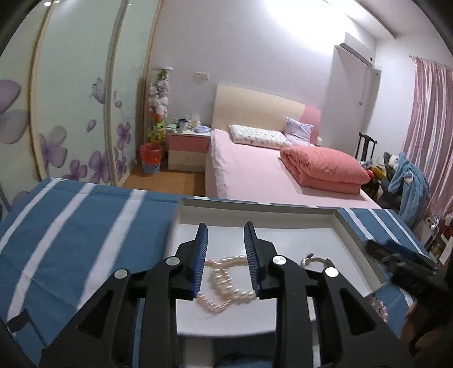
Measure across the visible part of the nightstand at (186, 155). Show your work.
Real size ≈ 46.0 cm
Edge pixels: (186, 171), (188, 130)
Size in pixels = sqrt((188 - 186)^2 + (171 - 130)^2) = 41 px
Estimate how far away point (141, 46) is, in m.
1.252
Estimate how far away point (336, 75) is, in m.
1.835
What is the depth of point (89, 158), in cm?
94.6
